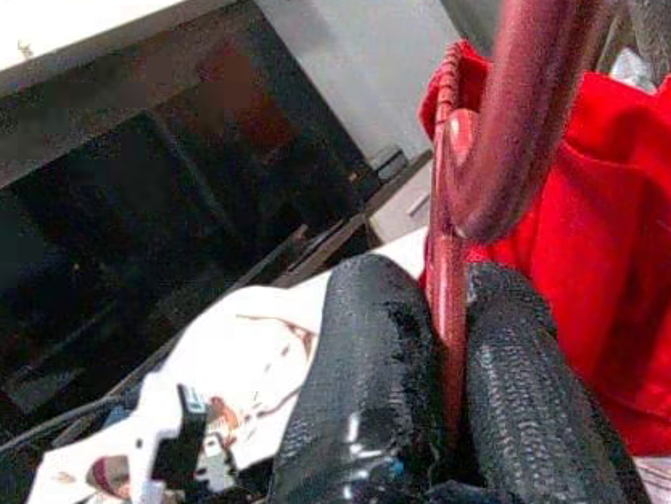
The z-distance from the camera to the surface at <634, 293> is 0.258 metres.
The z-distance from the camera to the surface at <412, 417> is 0.061 metres.
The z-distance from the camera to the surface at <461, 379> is 0.072 metres.
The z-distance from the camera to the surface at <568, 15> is 0.049 metres.
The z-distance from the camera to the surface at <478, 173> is 0.059 metres.
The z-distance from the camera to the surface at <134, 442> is 0.327 metres.
